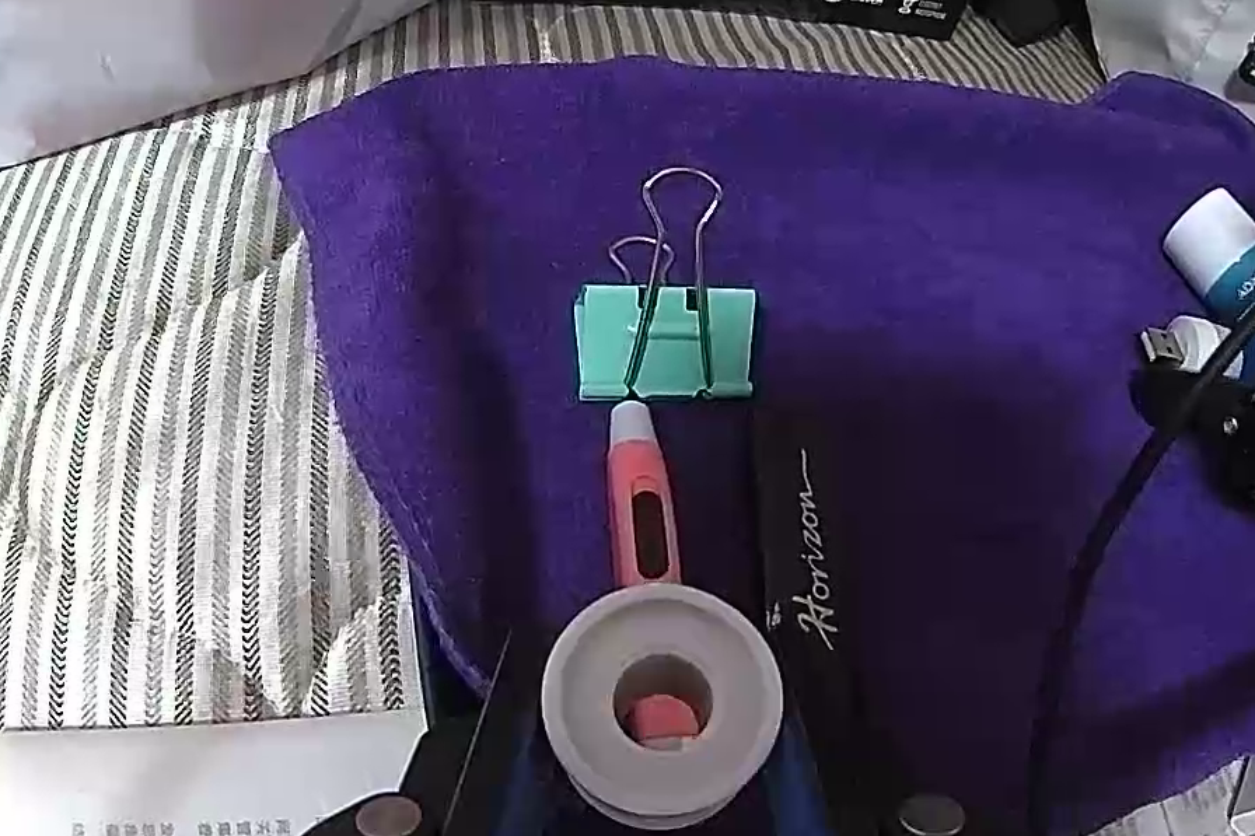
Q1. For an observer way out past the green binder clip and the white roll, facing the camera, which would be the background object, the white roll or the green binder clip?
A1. the white roll

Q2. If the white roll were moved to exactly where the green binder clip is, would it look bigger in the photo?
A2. no

